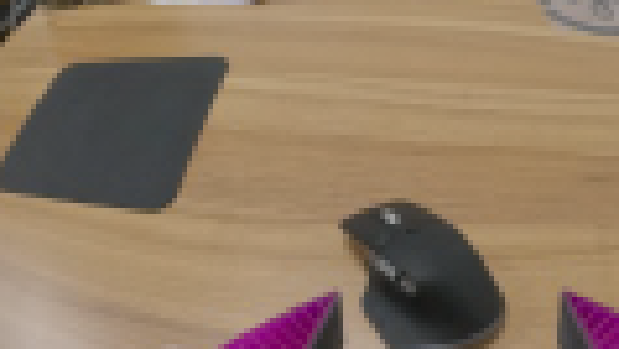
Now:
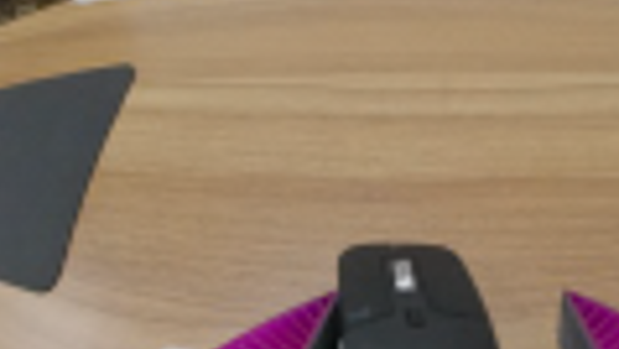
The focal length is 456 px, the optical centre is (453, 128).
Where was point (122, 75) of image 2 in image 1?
[217, 64]
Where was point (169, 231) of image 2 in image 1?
[277, 168]
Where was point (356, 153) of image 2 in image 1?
[409, 127]
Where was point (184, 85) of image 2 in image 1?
[275, 77]
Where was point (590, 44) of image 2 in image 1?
[564, 72]
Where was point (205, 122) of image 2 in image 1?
[297, 102]
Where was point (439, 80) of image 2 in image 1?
[462, 88]
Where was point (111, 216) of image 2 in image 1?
[224, 158]
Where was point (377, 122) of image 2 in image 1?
[422, 110]
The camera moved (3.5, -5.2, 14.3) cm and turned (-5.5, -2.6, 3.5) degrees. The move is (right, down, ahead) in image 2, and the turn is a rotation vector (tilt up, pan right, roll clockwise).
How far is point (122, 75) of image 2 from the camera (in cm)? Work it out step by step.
In image 1: (217, 64)
Lens distortion: too large to triangulate
Depth by eye ≈ 29.9 cm
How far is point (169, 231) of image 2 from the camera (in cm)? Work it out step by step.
In image 1: (277, 168)
Lens distortion: too large to triangulate
Depth by eye ≈ 21.6 cm
